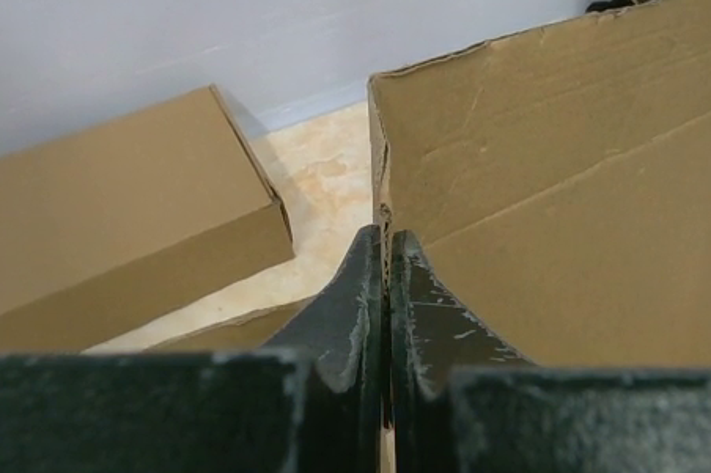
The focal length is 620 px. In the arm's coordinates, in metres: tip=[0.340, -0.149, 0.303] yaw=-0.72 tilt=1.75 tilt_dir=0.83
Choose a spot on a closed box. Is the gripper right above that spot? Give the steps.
Closed box: at (85, 222)
Spot straight below the gripper: below the picture
Offset right in the picture ≈ -0.258 m
Offset up in the picture ≈ 0.230 m
Picture right, in the arm's axes = (cos(yaw), sin(yaw)) = (cos(-0.72), sin(-0.72)) = (0.752, -0.659)
Picture up, in the arm's axes = (-sin(yaw), cos(yaw)) = (0.659, 0.752)
Move = offset right × picture right + offset up × picture up = -0.258 × (0.752, -0.659) + 0.230 × (0.659, 0.752) = (-0.042, 0.343) m
Goal = tip + move = (0.340, -0.149) + (-0.042, 0.343) = (0.298, 0.194) m
Length of the move = √((-0.042)² + 0.343²) = 0.346 m
Lined up (within 0.02 m)? 0.346 ≥ 0.02, so no
